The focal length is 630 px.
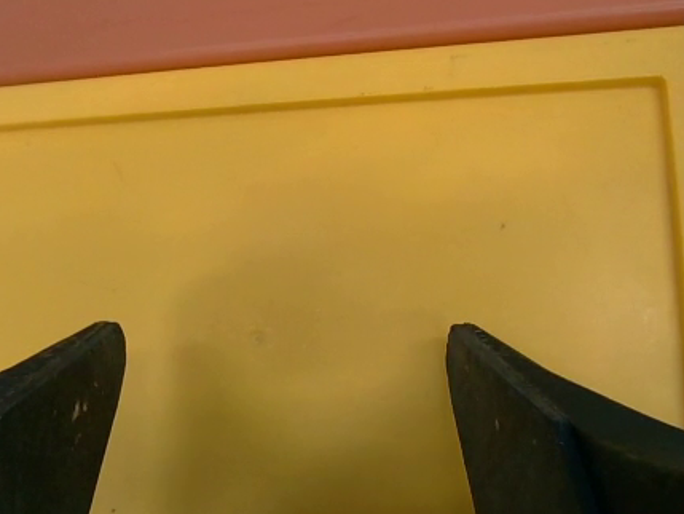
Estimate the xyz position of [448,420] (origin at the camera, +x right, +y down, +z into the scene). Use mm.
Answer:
(27, 41, 157)

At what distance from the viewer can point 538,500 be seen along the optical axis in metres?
0.092

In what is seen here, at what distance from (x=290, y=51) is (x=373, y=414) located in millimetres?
107

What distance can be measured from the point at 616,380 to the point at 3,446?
0.431 ft

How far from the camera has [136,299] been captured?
0.589ft

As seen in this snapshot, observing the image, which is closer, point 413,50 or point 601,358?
point 601,358

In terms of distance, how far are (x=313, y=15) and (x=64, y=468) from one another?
14.0 cm

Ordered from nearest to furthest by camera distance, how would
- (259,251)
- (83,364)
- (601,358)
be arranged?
(83,364) < (601,358) < (259,251)

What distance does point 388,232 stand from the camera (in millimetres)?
170

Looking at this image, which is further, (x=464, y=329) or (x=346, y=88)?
(x=346, y=88)

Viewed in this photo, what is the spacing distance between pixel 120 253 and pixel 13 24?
0.092 meters

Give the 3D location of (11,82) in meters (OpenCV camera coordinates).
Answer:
(-0.109, -0.058, 0.200)

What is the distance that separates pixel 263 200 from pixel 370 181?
0.031 m

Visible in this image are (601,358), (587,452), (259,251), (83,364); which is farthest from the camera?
(259,251)

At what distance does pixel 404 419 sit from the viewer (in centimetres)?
15.9

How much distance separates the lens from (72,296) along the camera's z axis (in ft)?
0.601

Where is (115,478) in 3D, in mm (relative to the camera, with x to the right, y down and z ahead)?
(-63, 62, 169)

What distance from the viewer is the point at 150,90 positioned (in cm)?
18.9

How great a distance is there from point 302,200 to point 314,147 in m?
0.016

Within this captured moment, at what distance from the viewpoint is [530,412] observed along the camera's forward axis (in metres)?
0.095

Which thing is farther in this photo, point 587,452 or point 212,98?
point 212,98

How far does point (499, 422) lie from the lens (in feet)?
0.365

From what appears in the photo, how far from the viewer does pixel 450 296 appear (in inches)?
6.44
